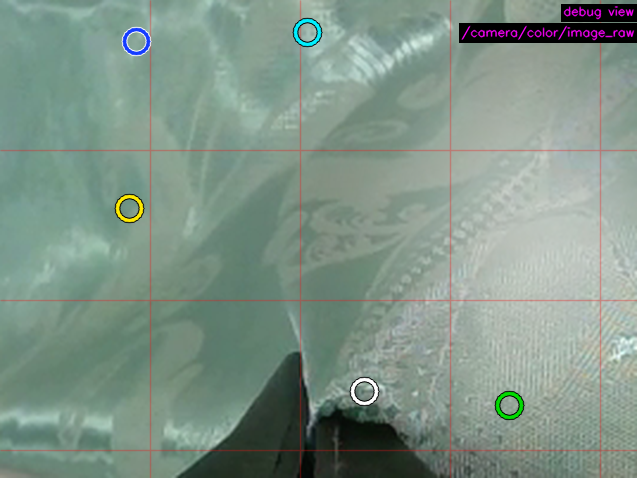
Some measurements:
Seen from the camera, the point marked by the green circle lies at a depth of 0.116 meters.
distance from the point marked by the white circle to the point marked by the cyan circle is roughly 0.192 meters
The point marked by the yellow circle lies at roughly 0.322 meters from the camera.
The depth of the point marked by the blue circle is 0.331 meters.
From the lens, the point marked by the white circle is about 0.113 meters away.
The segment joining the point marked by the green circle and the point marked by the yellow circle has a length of 0.226 meters.
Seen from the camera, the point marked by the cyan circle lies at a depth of 0.287 meters.
